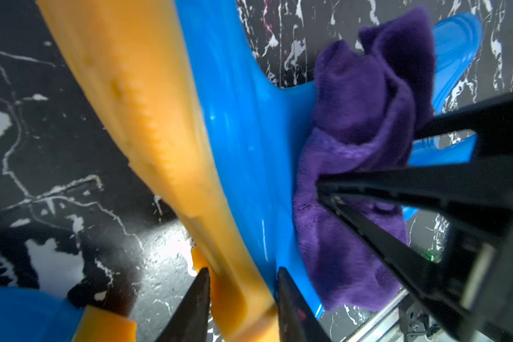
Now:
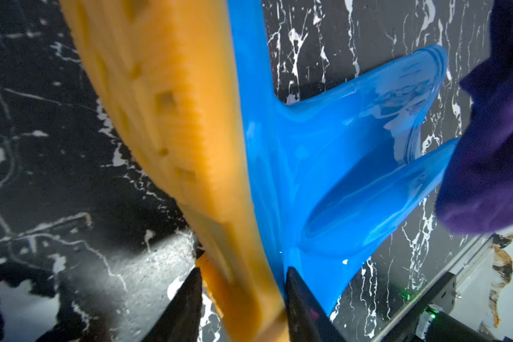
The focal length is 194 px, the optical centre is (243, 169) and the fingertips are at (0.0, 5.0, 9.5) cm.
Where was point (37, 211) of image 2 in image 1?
[49, 174]
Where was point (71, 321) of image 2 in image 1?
[96, 275]
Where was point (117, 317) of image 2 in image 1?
[137, 273]
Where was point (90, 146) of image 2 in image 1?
[90, 108]
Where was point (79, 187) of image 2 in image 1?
[85, 150]
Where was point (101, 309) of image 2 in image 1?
[122, 265]
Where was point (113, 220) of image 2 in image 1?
[122, 183]
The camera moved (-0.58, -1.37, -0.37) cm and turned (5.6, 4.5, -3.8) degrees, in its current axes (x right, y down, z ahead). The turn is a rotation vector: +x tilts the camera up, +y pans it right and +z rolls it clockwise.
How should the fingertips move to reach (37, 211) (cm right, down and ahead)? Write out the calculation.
Same point in image 1: (49, 174)
Lens distortion: small
Without the rotation = (49, 174) rotated by (-5.6, -4.5, 3.8) degrees = (14, 180)
Disparity in y = 180 - 211 = -31 px
Pixels from centre = 180 - 169 = 11 px
Depth = (focal length * move down - pixels from centre * move ahead) / disparity = (194 * (-1.37) - 11 * (-0.37)) / (-31) = (-265.78 - (-4.07)) / (-31) = -261.71 / (-31) = 8.4 cm
Right of the camera: about -9.0 cm
Down from the camera: about 1.7 cm
Offset = (right, down, depth) - fingertips = (-9.0, 1.7, 8.4) - (0.0, 5.0, 9.5) = (-9.0, -3.3, -1.1) cm
Between the fingers? no
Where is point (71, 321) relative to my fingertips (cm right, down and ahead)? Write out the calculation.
Same point in image 1: (96, 275)
Lens distortion: small
Without the rotation = (96, 275) rotated by (-5.6, -4.5, 3.8) degrees = (52, 298)
Disparity in y = 298 - 321 = -23 px
Pixels from centre = 298 - 169 = 129 px
Depth = (focal length * move down - pixels from centre * move ahead) / disparity = (194 * (-1.37) - 129 * (-0.37)) / (-23) = (-265.78 - (-47.73)) / (-23) = -218.05 / (-23) = 9.5 cm
Right of the camera: about -8.4 cm
Down from the camera: about 7.0 cm
Offset = (right, down, depth) - fingertips = (-8.4, 7.0, 9.5) - (0.0, 5.0, 9.5) = (-8.4, 2.0, 0.0) cm
Between the fingers? no
